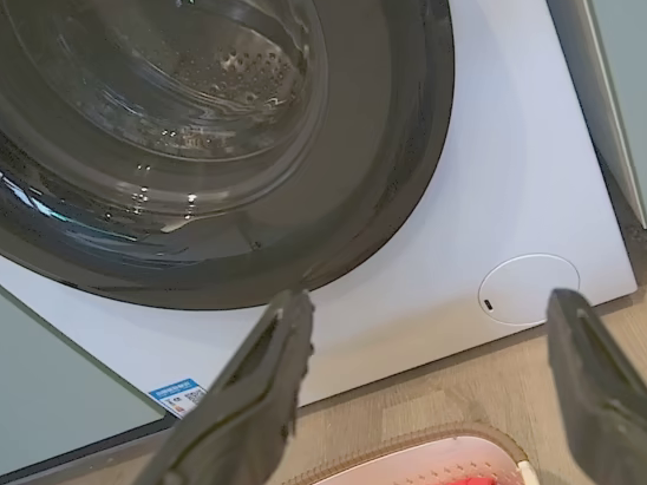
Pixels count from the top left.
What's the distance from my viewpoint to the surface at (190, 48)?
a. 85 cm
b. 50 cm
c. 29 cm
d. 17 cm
b. 50 cm
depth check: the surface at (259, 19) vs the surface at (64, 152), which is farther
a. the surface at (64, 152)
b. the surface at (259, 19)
a. the surface at (64, 152)
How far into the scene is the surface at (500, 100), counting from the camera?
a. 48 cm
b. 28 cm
a. 48 cm
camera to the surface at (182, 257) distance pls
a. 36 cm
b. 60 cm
b. 60 cm
